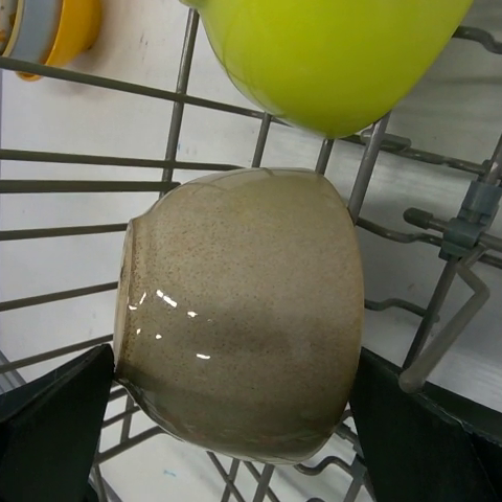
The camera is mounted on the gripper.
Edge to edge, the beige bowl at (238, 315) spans 7.0cm.
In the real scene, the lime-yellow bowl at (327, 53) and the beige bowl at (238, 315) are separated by 7.1cm, point to point.
